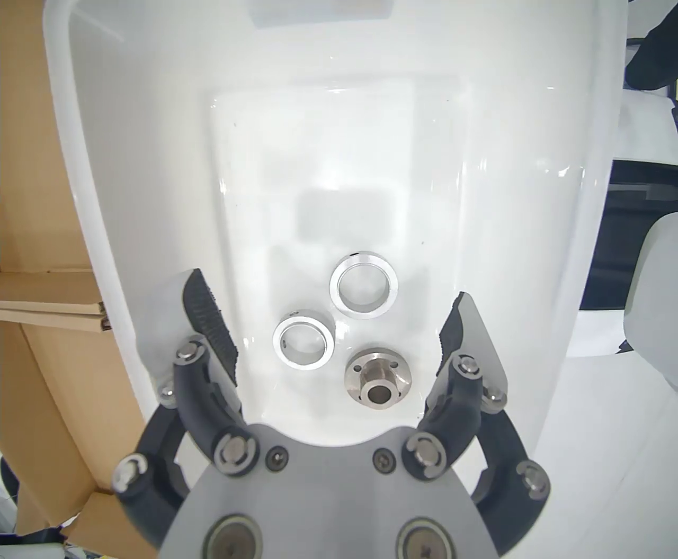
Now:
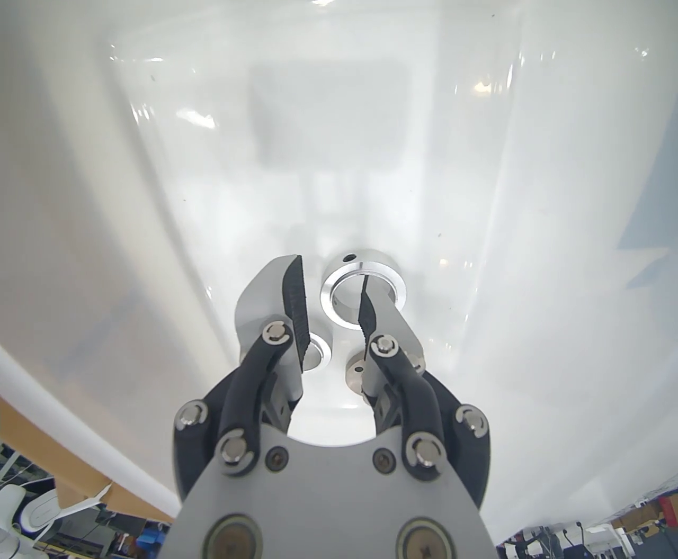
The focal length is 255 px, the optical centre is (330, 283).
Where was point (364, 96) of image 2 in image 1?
[368, 145]
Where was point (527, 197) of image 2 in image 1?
[483, 215]
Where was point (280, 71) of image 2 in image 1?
[317, 127]
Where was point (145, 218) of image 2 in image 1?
[204, 217]
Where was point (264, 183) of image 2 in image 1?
[297, 197]
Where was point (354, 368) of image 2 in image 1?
[353, 367]
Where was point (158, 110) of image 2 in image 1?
[234, 143]
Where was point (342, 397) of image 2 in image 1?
[339, 406]
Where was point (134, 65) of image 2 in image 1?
[224, 114]
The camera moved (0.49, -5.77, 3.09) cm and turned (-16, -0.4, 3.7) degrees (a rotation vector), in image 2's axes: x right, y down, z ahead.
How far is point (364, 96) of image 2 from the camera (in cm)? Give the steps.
In image 1: (368, 145)
Lens distortion: small
Without the rotation = (368, 145) rotated by (16, 0.4, -3.7) degrees = (365, 30)
Disparity in y = 30 - 96 = -66 px
Pixels from centre = 30 - 283 = -253 px
Depth = (focal length * move down - pixels from centre * move ahead) / disparity = (255 * (-5.77) - (-253) * 3.09) / (-66) = (-1471.35 - (-781.77)) / (-66) = -689.58 / (-66) = 10.4 cm
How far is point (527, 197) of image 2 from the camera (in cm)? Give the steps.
In image 1: (483, 215)
Lens distortion: too large to triangulate
Depth: about 12.2 cm
